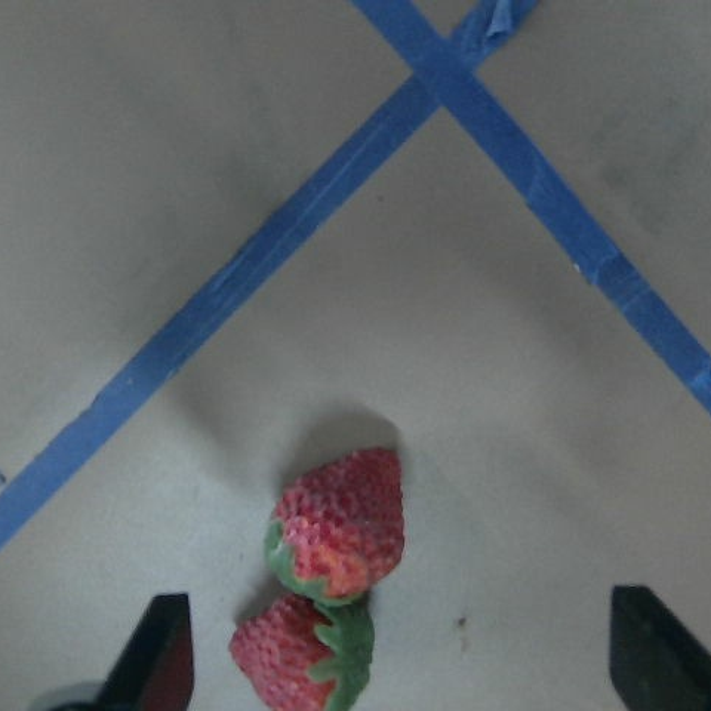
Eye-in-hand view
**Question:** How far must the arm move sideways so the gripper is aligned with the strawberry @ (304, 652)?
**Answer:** Around 22 mm left.

